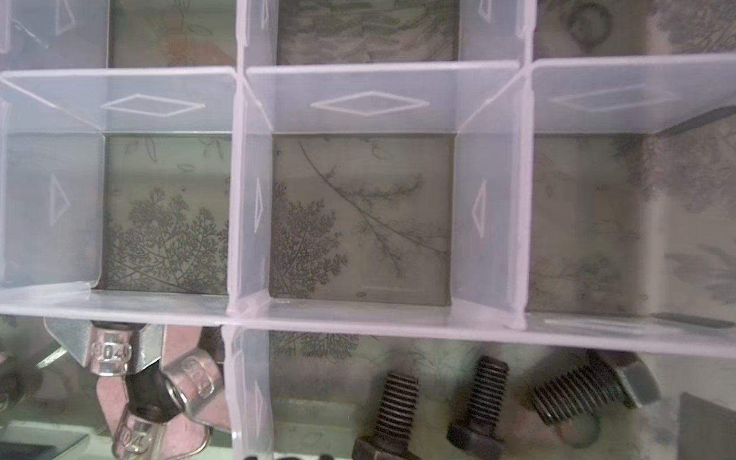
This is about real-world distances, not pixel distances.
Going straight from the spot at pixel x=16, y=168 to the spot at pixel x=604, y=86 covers 173 mm.
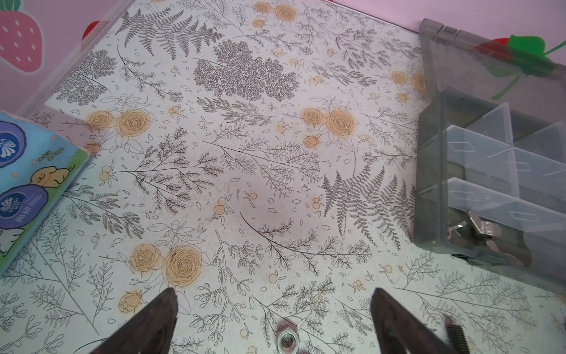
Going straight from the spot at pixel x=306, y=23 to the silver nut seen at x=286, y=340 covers 439 mm.
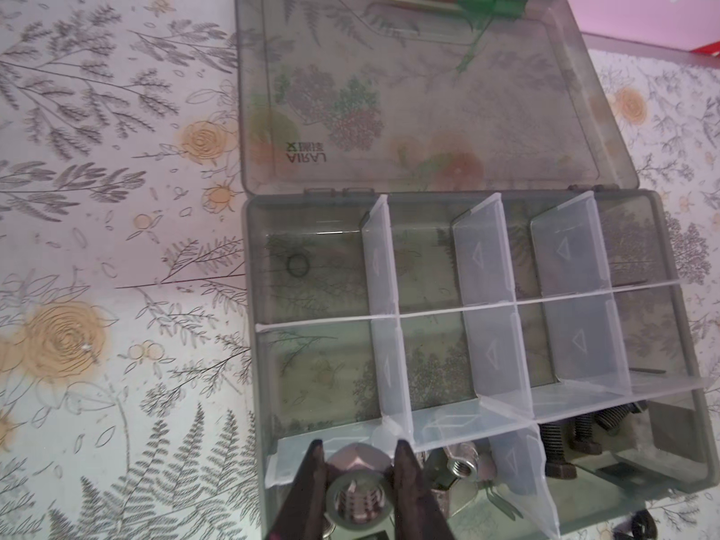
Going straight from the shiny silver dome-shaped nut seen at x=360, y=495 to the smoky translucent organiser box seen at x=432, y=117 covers 255 mm.
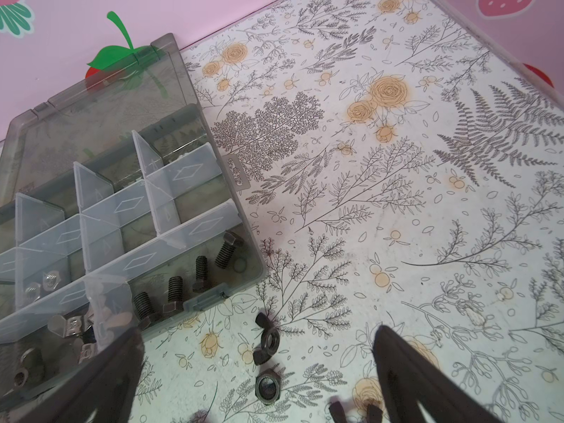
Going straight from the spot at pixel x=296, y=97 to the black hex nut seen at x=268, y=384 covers 293 mm.
